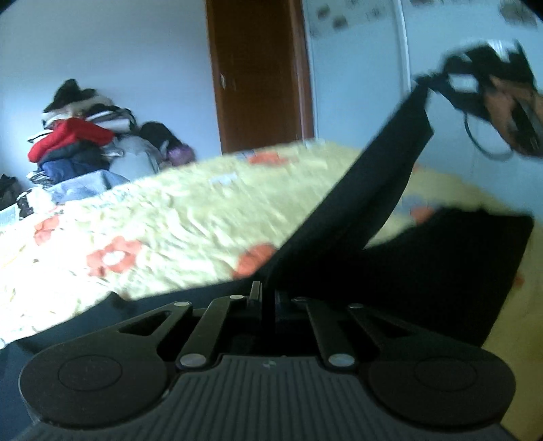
Prompt: depth of the brown door near (x=258, y=75)
No need to be exact.
Response: About 215 cm

Prompt: What is the depth value of pixel (x=261, y=429)? No need to be exact.
Response: About 4 cm

Prompt: How far does the camera sit from pixel (x=157, y=231)? No need to be exact.
Response: About 34 cm

Prompt: Is the camera closer to pixel (x=262, y=216) than to pixel (x=93, y=146)? True or false?
Response: True

